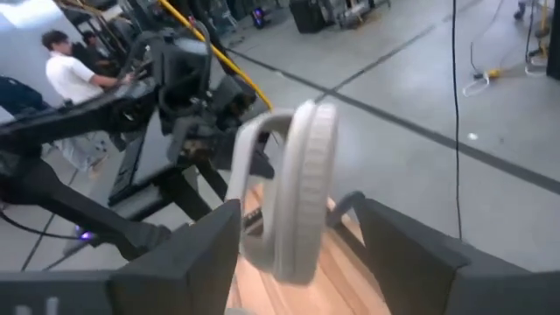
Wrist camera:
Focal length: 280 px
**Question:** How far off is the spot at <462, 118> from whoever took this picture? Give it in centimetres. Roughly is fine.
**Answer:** 194cm

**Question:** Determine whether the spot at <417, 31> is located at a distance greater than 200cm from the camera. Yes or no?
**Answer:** yes

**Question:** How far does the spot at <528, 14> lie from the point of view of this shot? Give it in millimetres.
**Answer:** 2557mm

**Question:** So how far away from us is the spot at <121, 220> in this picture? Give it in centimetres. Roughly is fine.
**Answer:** 55cm

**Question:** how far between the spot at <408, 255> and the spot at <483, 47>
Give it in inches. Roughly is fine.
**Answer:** 124in

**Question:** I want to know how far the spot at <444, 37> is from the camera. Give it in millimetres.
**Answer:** 2972mm

